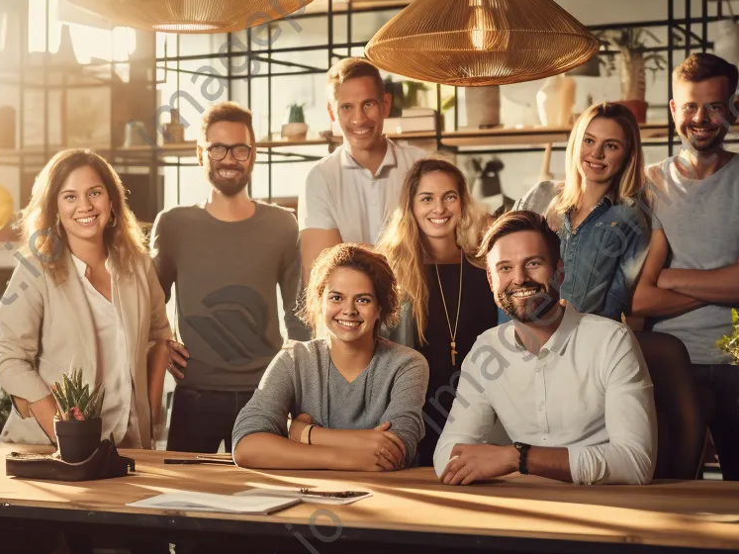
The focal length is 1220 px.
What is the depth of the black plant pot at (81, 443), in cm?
265.0
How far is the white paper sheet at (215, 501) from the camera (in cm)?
227.3
